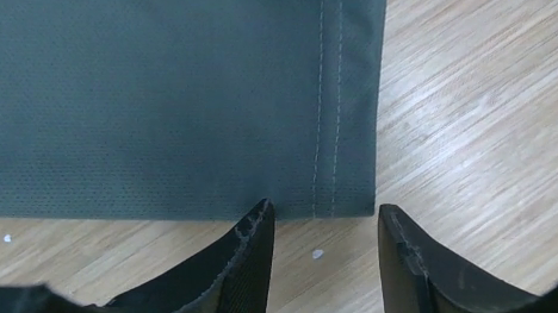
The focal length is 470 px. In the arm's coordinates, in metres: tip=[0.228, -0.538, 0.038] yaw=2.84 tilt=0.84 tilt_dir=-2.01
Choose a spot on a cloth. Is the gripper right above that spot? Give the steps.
Cloth: at (169, 30)
Spot straight below the gripper: (324, 209)
Gap right in the image ≈ -0.050 m
Gap up in the image ≈ 0.059 m
Image right, in the arm's axes = (cos(yaw), sin(yaw)) = (cos(2.84), sin(2.84)) = (-0.955, 0.297)
Image up, in the arm's axes = (-sin(yaw), cos(yaw)) = (-0.297, -0.955)
Move = gap right * image right + gap up * image up = -0.050 * (-0.955, 0.297) + 0.059 * (-0.297, -0.955) = (0.030, -0.071) m
Goal = tip + move = (0.228, -0.538) + (0.030, -0.071) = (0.258, -0.609) m
Distance to move = sqrt(0.030^2 + (-0.071)^2) = 0.077 m
Lined up (within 0.02 m)? 0.077 >= 0.02, so no
